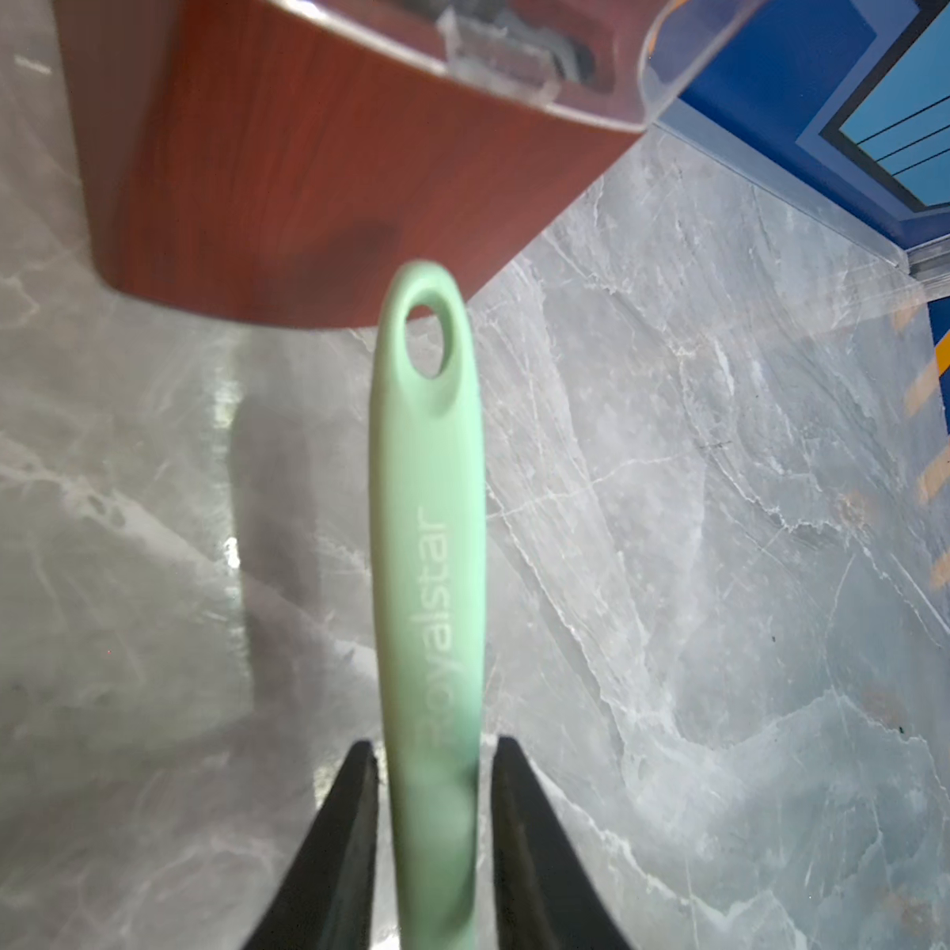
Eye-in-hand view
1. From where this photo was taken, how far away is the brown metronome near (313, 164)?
Around 8.0 cm
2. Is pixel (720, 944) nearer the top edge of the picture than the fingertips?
No
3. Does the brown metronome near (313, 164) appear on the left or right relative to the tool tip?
Left
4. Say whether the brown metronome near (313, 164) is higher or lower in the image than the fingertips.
Higher
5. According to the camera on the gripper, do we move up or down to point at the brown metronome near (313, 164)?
Up
